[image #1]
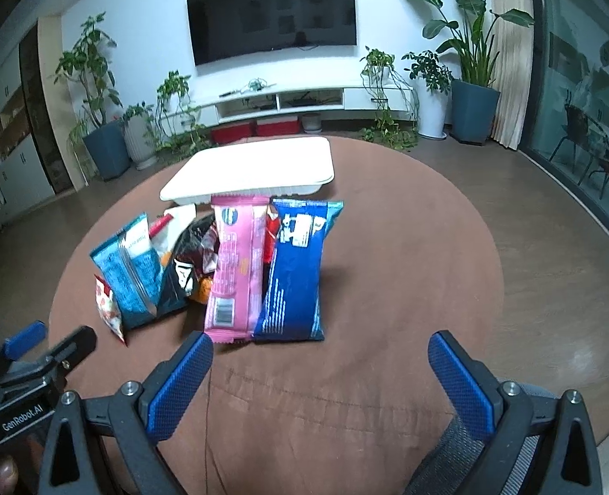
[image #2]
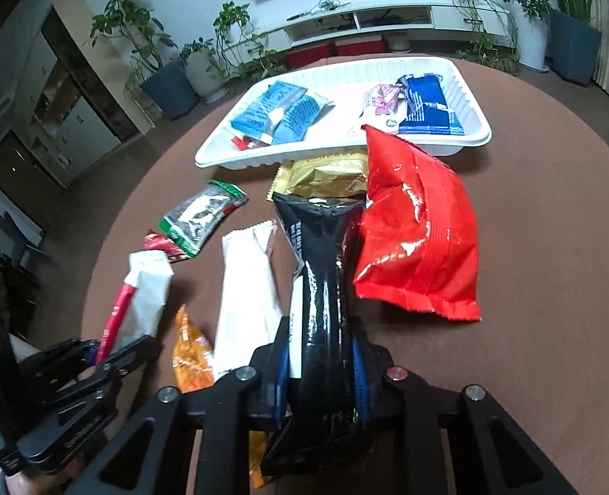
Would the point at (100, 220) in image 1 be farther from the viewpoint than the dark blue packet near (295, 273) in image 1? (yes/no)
yes
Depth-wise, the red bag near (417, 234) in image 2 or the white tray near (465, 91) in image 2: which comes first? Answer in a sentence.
I'd say the red bag.
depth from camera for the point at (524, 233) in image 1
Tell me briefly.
91.8 cm from the camera.
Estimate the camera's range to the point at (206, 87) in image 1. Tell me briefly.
174.1 cm.
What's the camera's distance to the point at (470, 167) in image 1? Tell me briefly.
140.3 cm.
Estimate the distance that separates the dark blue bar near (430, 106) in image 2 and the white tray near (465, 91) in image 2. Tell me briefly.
Close to 4.7 cm.
